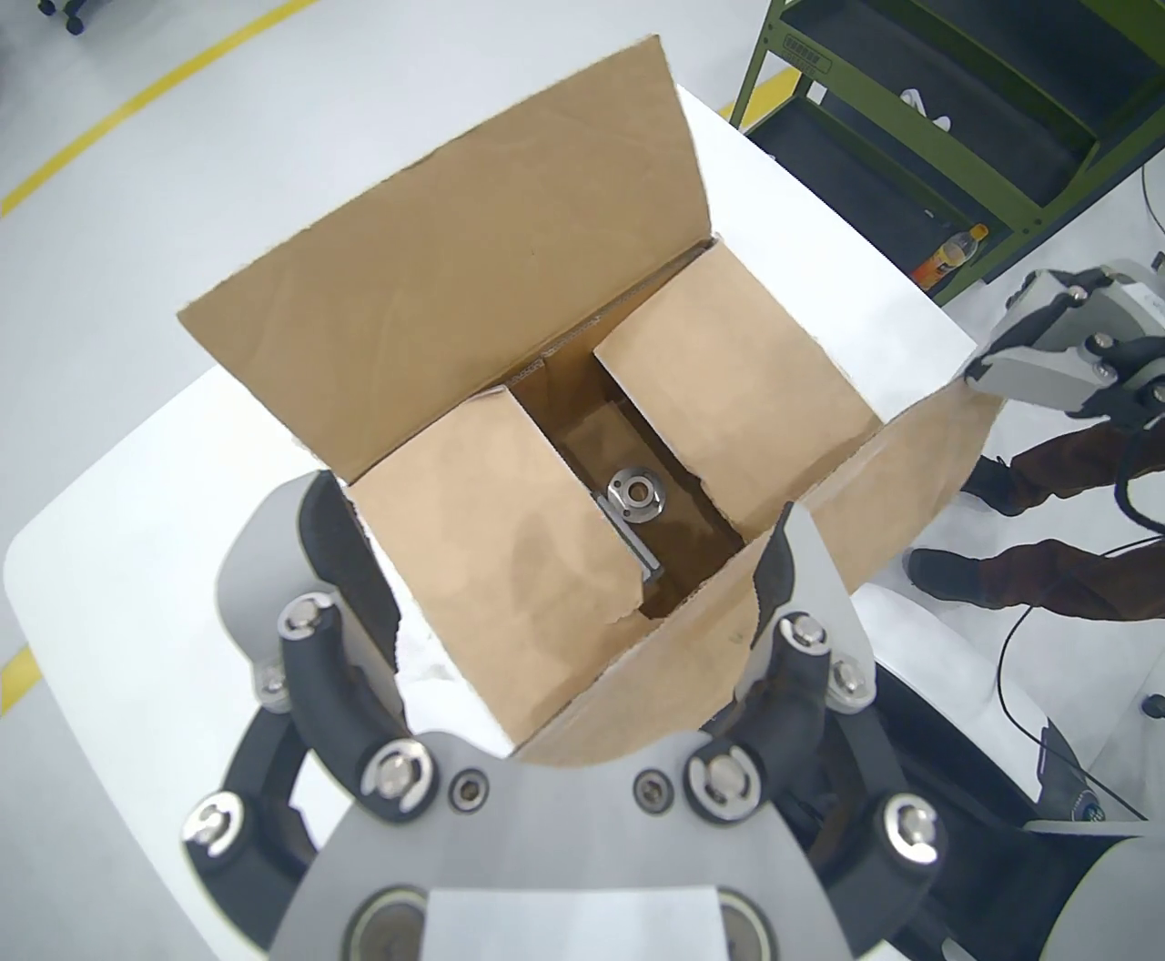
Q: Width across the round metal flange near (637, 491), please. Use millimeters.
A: Maybe 51 mm.
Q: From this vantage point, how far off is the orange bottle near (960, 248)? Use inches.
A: The depth is 36.1 in.
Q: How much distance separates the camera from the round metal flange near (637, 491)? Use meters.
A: Close to 0.420 m.
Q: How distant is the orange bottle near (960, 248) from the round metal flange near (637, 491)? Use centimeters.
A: About 110.7 cm, straight-line.
